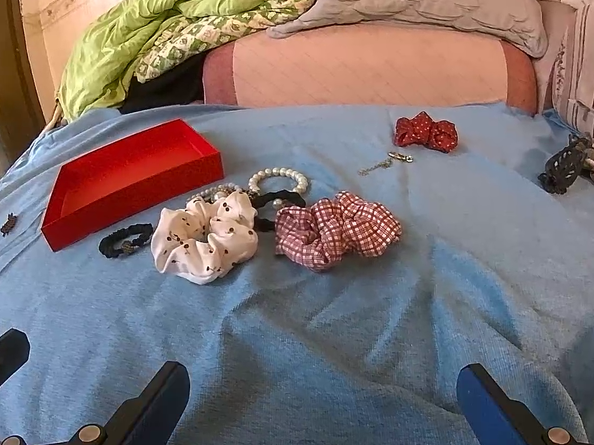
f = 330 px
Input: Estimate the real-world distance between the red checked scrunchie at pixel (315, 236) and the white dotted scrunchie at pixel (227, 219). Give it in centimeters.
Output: Measured in 3D, the distance from the red checked scrunchie at pixel (315, 236) to the white dotted scrunchie at pixel (227, 219) is 6.9 cm.
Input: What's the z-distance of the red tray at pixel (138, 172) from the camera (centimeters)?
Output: The range from the camera to the red tray at pixel (138, 172) is 40.9 cm.
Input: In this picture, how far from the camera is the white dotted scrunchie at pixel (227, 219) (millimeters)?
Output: The white dotted scrunchie at pixel (227, 219) is at a depth of 239 mm.
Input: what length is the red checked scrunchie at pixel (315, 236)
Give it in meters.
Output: The object referred to as the red checked scrunchie at pixel (315, 236) is roughly 0.090 m long.
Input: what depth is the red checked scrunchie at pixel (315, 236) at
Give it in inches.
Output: The distance from the camera to the red checked scrunchie at pixel (315, 236) is 9.3 in.
